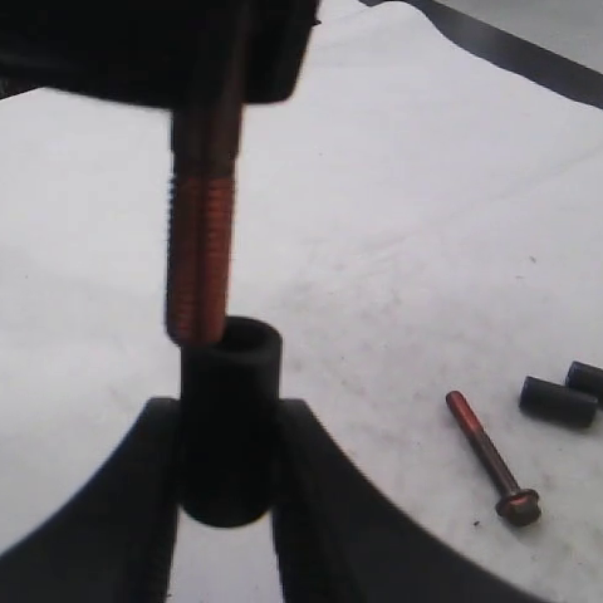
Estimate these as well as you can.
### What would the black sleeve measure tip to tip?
37 mm.

